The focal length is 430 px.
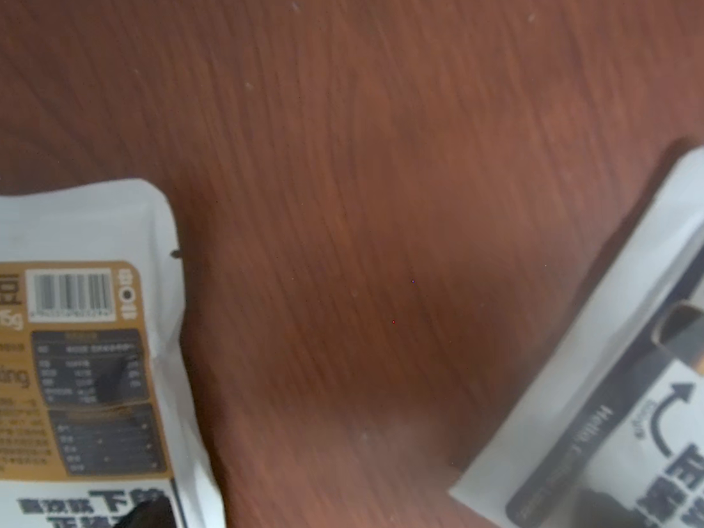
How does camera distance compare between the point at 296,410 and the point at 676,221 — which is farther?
the point at 296,410

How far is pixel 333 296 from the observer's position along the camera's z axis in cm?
11.0

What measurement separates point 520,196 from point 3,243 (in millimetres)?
125

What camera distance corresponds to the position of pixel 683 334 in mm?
89

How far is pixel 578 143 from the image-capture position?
0.293 feet

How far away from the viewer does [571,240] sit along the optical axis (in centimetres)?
9.4

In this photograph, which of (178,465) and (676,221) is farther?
(178,465)

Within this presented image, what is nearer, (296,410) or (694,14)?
(694,14)

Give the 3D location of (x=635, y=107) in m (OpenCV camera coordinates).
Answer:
(0.059, -0.030, 0.086)

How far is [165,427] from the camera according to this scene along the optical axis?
114 mm

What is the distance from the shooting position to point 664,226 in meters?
0.09

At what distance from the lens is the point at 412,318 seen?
0.349 ft

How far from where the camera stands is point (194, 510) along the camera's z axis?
12.1 centimetres

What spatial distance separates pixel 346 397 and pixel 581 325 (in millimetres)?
61

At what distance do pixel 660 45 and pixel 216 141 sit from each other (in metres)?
0.10

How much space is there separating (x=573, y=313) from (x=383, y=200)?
0.05m

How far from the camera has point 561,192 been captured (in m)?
0.09

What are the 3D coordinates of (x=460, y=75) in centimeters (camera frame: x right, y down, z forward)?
(2.4, -3.8, 9.1)

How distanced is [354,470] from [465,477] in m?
0.03

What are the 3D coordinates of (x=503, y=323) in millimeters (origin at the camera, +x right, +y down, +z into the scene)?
(37, 14, 102)

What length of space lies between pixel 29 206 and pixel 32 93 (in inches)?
1.07
